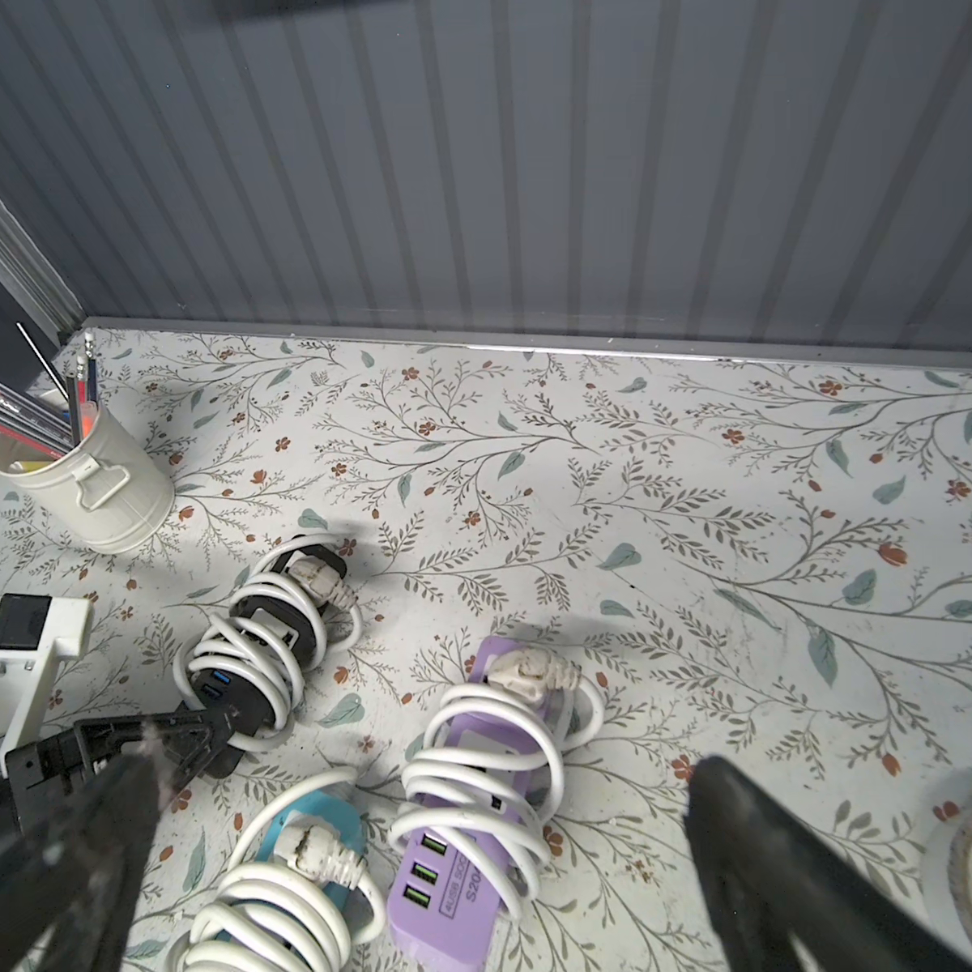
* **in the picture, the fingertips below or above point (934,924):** above
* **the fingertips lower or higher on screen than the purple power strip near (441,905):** higher
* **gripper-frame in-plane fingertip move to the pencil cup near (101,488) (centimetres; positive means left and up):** (27.0, -12.0)
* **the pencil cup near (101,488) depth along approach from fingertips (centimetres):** 33.3
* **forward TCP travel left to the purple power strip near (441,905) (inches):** 3.1
